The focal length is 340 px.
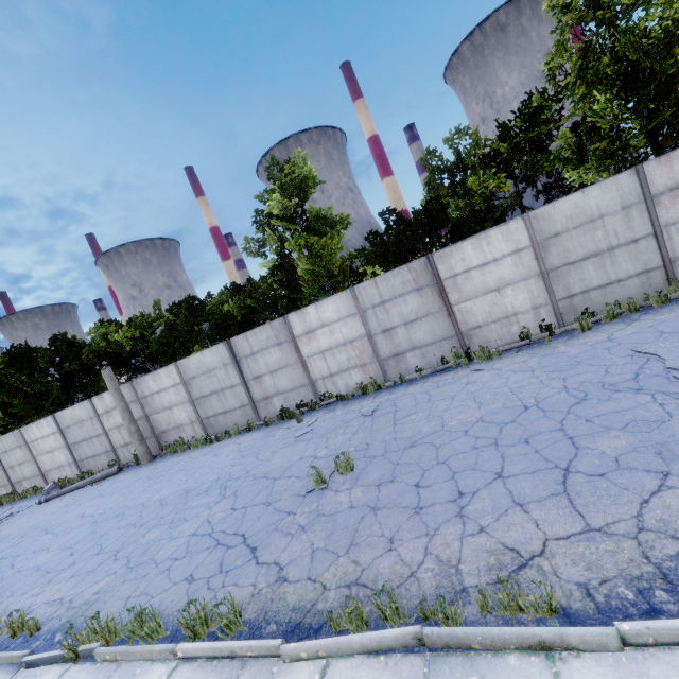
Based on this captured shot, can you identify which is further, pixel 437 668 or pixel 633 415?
pixel 633 415

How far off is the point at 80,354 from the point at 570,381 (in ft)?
96.6

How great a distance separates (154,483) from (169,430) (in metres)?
4.49

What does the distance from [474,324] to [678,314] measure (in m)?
4.77

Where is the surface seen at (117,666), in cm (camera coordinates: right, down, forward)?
(-280, 412, 427)

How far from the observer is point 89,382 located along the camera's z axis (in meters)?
24.7

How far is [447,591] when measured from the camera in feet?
11.5

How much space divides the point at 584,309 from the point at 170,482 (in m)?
14.1

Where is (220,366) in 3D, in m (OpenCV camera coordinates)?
(-5.06, 1.15, 14.41)

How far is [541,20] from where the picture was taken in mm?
62375

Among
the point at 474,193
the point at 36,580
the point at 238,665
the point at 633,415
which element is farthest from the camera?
the point at 474,193

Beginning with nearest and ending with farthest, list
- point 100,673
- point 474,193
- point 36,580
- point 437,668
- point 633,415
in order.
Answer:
1. point 437,668
2. point 100,673
3. point 633,415
4. point 36,580
5. point 474,193

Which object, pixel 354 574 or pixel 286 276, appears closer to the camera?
pixel 354 574

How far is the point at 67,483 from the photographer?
1742 centimetres

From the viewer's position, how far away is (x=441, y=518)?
180 inches

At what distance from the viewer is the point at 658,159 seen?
30.0ft

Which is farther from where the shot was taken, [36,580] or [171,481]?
[171,481]

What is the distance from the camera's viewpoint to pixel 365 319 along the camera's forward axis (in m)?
12.3

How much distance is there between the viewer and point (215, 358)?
1438 cm

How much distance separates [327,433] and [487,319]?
20.6 feet

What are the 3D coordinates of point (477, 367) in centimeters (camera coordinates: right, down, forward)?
(407, 83, 999)

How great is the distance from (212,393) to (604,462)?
13717 millimetres

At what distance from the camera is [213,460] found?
1155 centimetres
